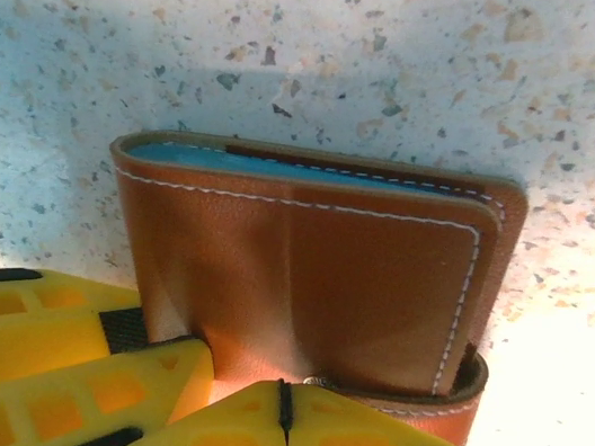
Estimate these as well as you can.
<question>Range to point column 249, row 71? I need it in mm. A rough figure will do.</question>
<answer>~85 mm</answer>
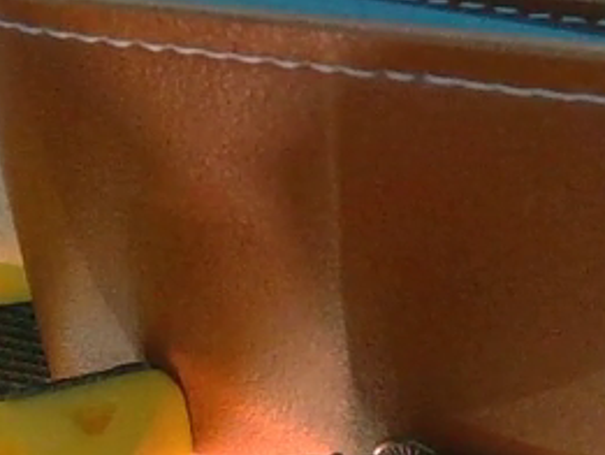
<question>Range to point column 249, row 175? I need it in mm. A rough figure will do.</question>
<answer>~83 mm</answer>
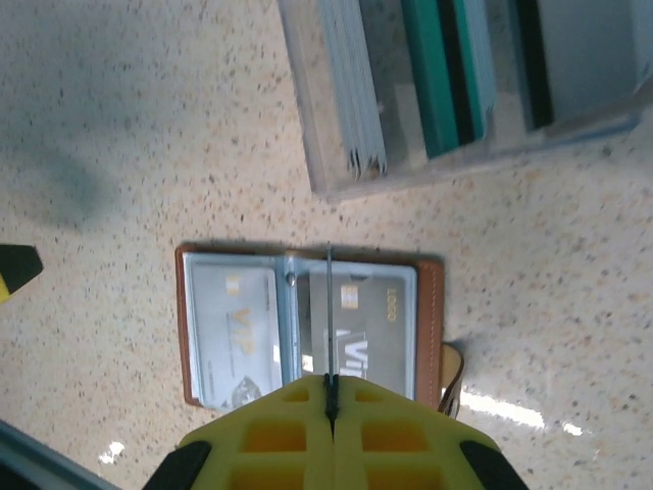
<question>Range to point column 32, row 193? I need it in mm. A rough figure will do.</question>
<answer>~299 mm</answer>
